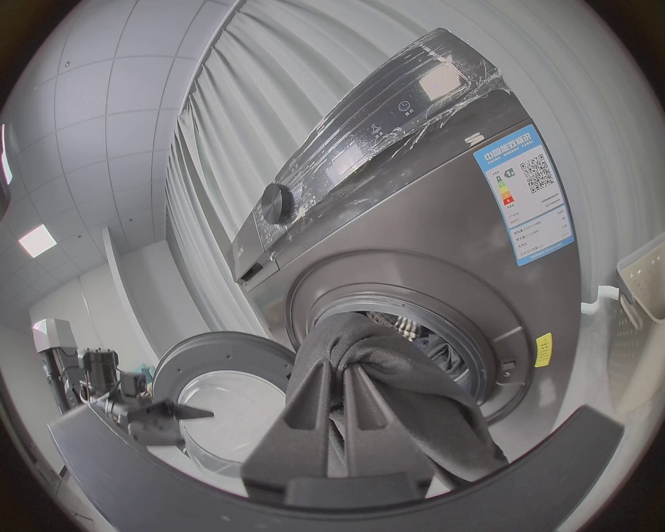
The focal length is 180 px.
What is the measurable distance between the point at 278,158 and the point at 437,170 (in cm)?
92.2

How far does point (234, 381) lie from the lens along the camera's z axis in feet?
1.062

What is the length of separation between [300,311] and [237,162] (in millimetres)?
1151

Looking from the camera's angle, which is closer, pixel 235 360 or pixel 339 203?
pixel 339 203

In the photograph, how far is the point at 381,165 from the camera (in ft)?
0.516

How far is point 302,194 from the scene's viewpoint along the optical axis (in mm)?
220

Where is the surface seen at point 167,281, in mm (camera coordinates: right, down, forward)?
(-3162, 310, 2672)

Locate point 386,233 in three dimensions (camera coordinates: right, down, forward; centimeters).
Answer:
(5.7, -3.5, 18.6)

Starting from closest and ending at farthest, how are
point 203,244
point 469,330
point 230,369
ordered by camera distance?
point 469,330 < point 230,369 < point 203,244

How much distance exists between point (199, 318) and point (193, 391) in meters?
3.346

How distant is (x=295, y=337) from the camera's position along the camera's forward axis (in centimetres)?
40.6

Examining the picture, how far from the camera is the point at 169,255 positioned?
284.1 centimetres

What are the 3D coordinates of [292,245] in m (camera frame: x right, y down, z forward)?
(-0.062, -0.032, 0.270)

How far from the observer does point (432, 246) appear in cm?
16.5

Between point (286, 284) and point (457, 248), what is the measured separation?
0.887 feet

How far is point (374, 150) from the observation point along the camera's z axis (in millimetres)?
149

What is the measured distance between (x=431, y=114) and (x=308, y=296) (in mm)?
302

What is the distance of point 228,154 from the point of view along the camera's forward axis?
3.336ft

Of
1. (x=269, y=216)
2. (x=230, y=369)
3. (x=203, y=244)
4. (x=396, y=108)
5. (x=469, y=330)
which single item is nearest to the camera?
(x=396, y=108)

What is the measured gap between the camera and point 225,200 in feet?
3.956

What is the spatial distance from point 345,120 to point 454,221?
6.00 inches

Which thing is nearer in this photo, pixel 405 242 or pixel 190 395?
pixel 405 242

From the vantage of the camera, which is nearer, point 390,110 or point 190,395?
point 390,110
